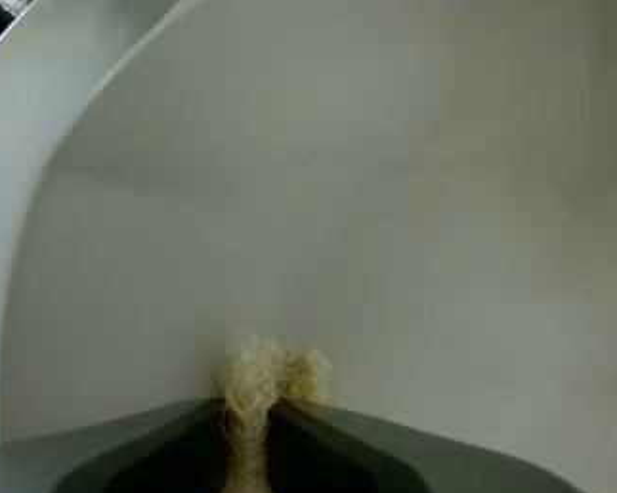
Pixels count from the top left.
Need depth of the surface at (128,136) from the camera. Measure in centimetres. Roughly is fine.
8 centimetres
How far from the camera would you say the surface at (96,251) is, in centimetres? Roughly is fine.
8 centimetres
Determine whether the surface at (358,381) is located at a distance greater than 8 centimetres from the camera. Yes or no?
yes
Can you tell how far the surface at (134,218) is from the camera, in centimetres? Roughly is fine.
9 centimetres
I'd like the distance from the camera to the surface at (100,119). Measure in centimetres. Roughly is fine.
7 centimetres
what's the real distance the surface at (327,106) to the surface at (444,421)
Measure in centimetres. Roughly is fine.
14 centimetres
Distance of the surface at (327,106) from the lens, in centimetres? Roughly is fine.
11 centimetres
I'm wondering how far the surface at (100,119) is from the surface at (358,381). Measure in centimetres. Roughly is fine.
14 centimetres
